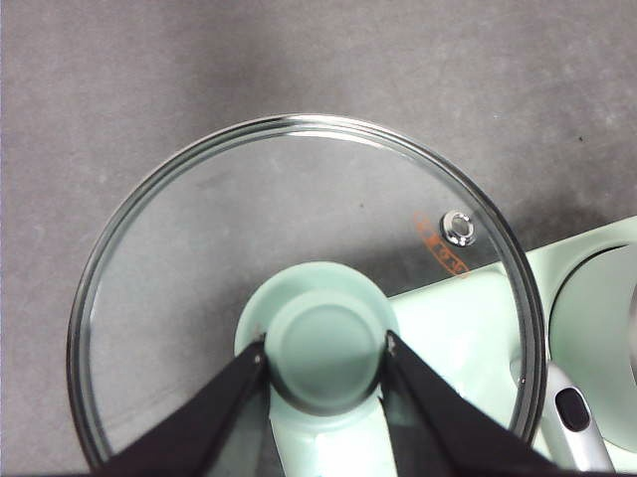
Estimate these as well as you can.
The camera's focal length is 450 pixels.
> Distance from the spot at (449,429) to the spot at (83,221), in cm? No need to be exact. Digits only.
38
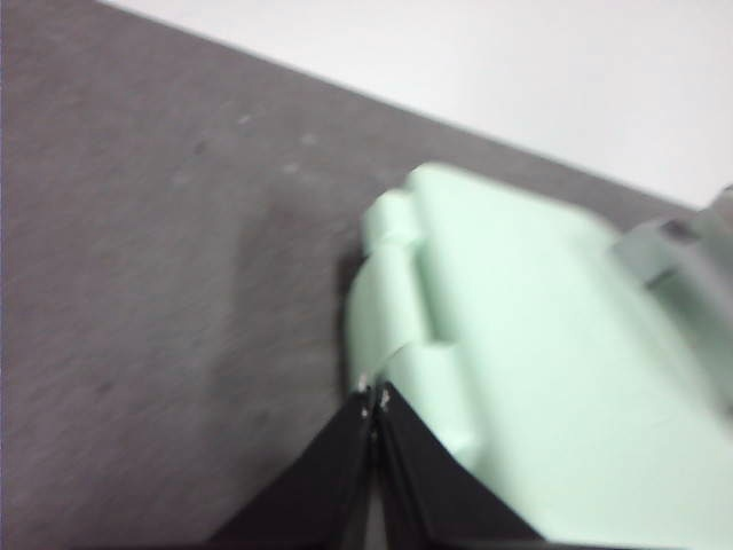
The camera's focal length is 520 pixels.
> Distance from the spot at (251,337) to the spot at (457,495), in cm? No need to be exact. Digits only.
23
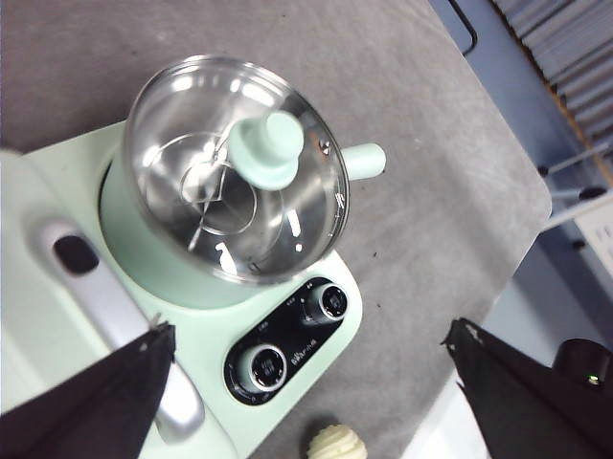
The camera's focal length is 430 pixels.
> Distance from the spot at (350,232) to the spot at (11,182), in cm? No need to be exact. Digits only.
34
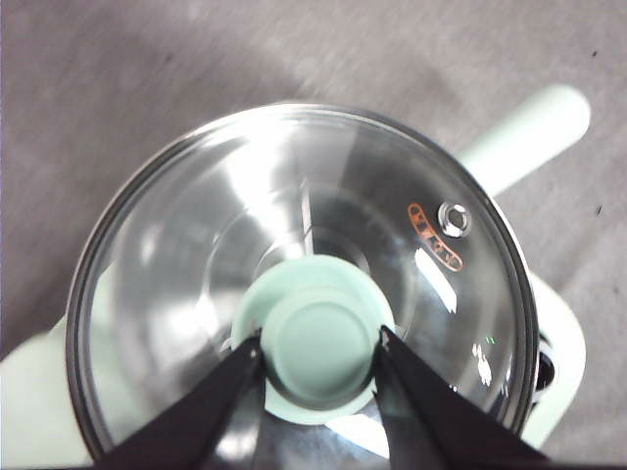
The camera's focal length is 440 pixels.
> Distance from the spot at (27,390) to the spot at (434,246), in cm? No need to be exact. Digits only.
20
